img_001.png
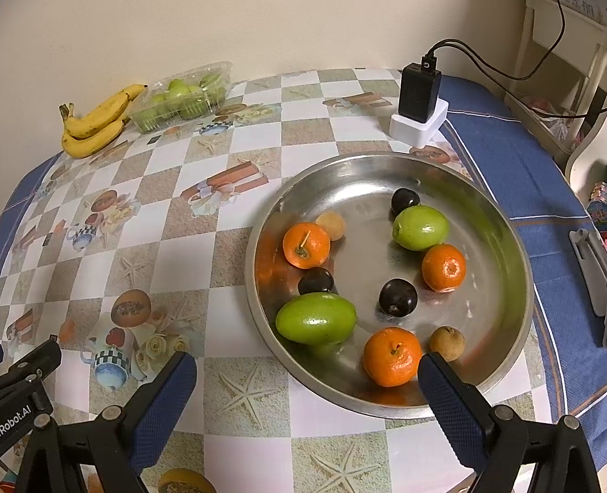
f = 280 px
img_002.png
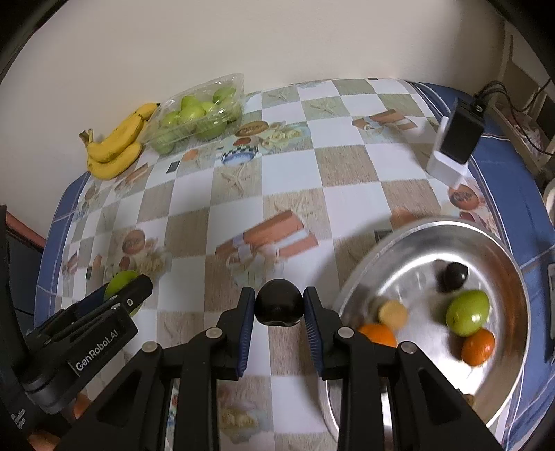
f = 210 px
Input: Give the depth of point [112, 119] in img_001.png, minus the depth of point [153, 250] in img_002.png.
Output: 16.8 cm
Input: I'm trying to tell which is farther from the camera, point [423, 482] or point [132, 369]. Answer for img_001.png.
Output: Point [132, 369]
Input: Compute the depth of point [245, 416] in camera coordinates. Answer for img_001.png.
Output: 16.8 cm
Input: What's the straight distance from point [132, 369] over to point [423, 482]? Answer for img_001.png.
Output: 24.9 cm
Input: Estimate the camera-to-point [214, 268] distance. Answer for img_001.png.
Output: 24.0 cm
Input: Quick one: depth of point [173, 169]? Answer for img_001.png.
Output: 33.1 cm
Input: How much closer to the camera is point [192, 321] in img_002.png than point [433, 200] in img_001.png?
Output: 5.8 cm
